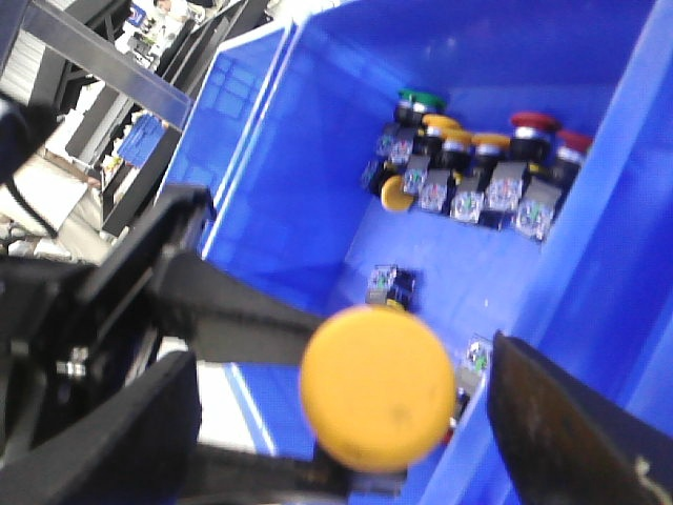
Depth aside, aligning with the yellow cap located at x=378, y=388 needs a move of 0.9 cm to the right and 0.8 cm down.
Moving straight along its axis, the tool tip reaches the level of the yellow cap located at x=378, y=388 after 0.8 cm.
